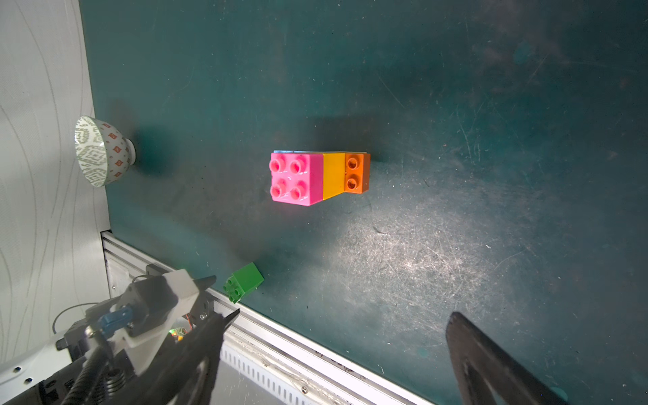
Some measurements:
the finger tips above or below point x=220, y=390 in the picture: above
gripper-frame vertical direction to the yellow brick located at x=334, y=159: up
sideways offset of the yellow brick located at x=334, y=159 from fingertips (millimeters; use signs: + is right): 3
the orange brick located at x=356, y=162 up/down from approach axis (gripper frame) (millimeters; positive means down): -27
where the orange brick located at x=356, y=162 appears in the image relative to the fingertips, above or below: above
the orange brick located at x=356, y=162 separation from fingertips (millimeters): 130
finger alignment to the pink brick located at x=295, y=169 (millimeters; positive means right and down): (-24, -36)
